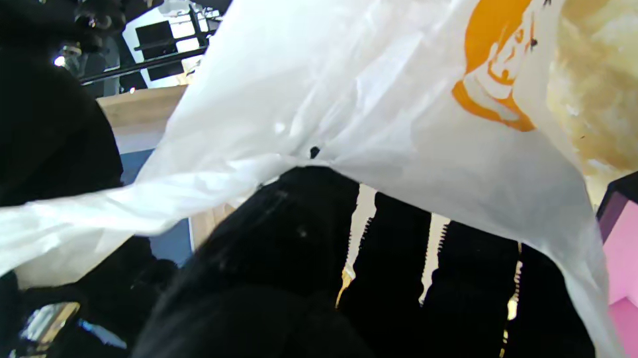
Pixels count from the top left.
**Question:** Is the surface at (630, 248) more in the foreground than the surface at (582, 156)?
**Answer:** Yes

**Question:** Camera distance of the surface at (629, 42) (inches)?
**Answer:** 6.9 inches

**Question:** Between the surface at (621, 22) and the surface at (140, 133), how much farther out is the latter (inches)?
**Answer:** 28.5 inches

